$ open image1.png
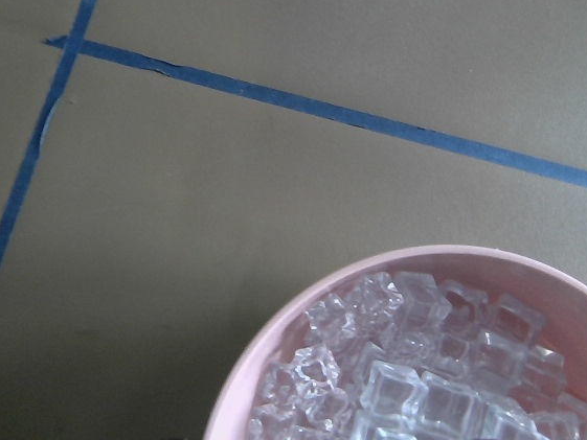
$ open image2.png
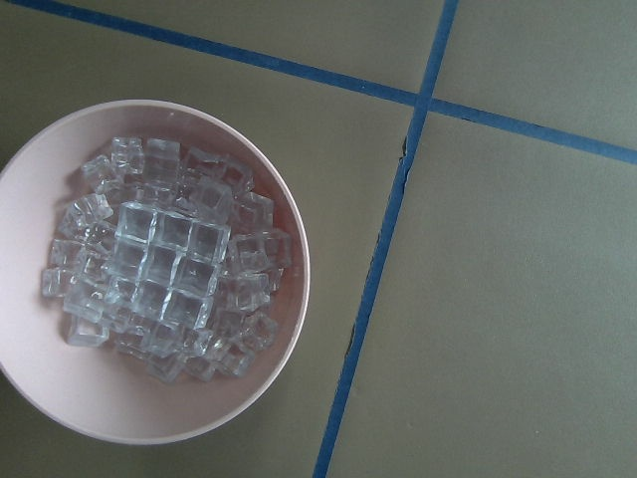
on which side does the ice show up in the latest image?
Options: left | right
left
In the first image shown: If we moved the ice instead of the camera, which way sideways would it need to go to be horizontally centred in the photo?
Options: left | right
left
